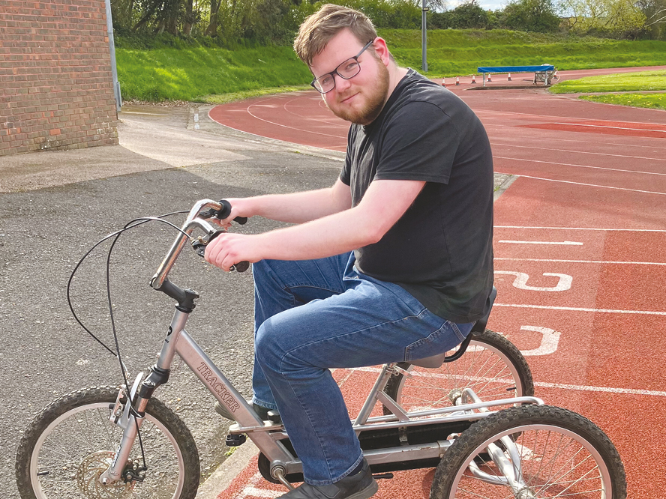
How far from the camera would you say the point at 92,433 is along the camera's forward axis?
2696 millimetres

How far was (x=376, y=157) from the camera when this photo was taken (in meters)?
2.48

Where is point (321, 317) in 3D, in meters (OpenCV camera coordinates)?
(-0.04, 0.23, 2.39)

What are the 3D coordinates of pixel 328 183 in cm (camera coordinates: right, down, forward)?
(-6, -99, 1057)

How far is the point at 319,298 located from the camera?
113 inches

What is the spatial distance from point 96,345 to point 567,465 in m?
3.12

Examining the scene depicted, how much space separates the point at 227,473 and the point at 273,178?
7.79 meters

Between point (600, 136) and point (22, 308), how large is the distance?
15.8 metres

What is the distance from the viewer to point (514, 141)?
17.4 m

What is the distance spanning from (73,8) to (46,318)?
860 centimetres

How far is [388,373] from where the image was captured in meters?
2.83

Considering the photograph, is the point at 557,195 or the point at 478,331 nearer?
the point at 478,331

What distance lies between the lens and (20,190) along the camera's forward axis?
8.69m

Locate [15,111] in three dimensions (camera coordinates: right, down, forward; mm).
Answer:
(-5165, -2250, 11349)

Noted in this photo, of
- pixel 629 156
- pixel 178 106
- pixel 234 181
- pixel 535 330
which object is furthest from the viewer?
pixel 178 106

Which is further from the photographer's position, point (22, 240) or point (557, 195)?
point (557, 195)

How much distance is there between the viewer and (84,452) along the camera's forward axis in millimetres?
2721

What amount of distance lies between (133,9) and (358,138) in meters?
34.2

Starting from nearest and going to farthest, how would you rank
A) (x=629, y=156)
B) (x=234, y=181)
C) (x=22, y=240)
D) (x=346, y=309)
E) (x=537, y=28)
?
(x=346, y=309) → (x=22, y=240) → (x=234, y=181) → (x=629, y=156) → (x=537, y=28)

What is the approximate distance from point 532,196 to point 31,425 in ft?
29.6

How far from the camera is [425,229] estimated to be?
2396mm

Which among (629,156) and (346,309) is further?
(629,156)

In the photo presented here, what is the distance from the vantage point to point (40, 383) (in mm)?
4093
